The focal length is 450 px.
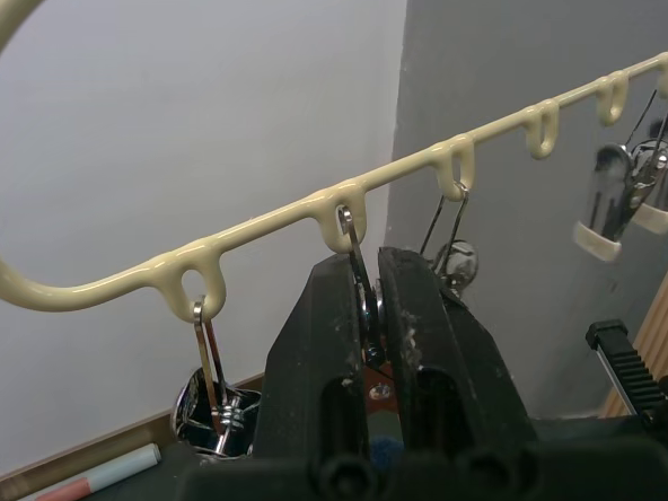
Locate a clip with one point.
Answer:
[361, 300]

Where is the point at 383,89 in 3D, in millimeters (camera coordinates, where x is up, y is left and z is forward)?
(286, -87, 780)

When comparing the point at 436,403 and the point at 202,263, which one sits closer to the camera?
the point at 436,403

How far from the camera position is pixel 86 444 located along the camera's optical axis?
88.6cm

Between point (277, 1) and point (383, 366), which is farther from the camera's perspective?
point (277, 1)

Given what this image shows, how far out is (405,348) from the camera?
69 mm

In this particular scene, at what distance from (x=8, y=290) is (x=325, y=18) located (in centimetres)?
67.8

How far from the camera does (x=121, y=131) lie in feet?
2.010

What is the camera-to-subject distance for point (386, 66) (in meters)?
0.759

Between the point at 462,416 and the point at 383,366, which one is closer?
the point at 462,416

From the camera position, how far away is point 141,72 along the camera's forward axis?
581mm

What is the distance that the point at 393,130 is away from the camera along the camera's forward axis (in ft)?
2.733

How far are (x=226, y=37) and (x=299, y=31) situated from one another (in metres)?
0.114

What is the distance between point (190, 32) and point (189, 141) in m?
0.157

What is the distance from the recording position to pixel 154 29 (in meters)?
0.557

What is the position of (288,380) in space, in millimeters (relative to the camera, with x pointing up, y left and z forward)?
(-19, 7, 66)

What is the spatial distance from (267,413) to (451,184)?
89mm

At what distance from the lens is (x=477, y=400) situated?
63 millimetres
